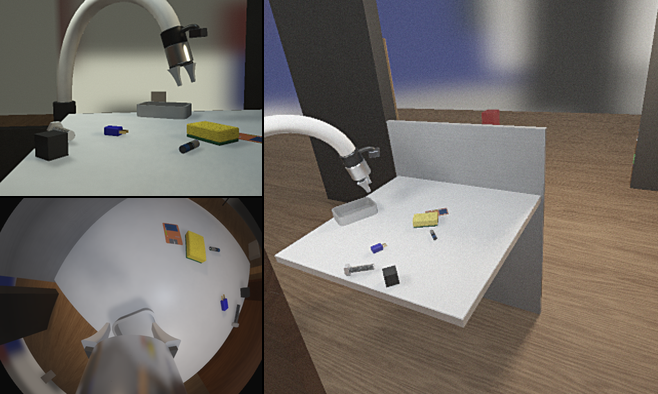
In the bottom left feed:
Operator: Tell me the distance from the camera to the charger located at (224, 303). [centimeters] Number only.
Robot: 17.4
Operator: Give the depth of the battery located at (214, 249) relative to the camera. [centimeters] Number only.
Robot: 17.8
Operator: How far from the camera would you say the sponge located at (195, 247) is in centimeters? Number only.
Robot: 17.6
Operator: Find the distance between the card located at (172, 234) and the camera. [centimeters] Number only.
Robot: 20.9
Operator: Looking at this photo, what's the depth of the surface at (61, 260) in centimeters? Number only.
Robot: 24.4
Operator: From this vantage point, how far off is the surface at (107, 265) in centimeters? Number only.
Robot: 23.5
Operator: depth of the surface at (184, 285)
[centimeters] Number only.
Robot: 21.0
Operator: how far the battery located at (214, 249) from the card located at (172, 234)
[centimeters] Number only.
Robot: 15.8
